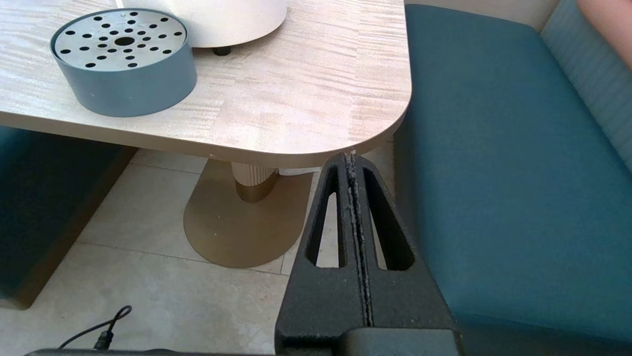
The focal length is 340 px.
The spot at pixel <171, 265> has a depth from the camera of 38.1 in.
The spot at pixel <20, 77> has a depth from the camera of 13.2 in.
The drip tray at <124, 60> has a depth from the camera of 11.6 in.
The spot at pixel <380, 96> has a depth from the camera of 14.6 in.
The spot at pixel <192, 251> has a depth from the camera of 39.3 in.
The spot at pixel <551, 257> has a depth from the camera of 22.4 in.
